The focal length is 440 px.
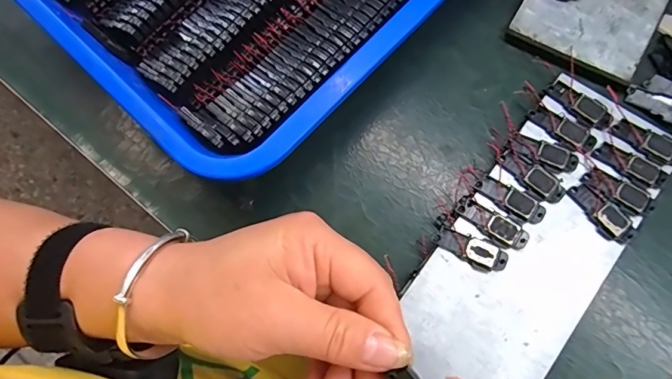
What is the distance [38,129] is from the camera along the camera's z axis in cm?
116.0

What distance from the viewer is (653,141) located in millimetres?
248

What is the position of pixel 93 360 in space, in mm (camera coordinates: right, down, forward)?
(-130, 91, 236)

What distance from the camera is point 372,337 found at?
17.8 cm

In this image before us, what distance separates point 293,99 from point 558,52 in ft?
0.56

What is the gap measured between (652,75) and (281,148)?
0.772 ft

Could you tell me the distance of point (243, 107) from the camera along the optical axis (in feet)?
0.84

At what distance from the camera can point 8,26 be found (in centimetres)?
54.0

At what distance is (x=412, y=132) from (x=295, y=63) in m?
0.08

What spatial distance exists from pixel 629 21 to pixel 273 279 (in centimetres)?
27.7

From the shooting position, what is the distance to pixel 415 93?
0.29m

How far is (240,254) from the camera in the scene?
0.590 feet

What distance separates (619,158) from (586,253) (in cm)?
5.8

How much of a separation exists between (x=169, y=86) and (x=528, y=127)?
21.2cm

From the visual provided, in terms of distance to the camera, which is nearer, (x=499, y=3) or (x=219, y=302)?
(x=219, y=302)

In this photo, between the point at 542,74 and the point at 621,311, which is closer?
the point at 621,311

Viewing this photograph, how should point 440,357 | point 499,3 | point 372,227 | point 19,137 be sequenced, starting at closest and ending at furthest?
point 440,357 < point 372,227 < point 499,3 < point 19,137

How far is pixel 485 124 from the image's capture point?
0.912 feet

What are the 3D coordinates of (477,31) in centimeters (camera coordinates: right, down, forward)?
(9.4, -10.5, 29.5)

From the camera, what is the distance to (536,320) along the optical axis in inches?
9.07

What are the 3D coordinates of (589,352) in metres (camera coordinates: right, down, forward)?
(0.137, 0.088, 0.237)

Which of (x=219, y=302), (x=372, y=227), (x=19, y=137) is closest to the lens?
(x=219, y=302)

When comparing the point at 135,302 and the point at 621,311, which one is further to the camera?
the point at 621,311
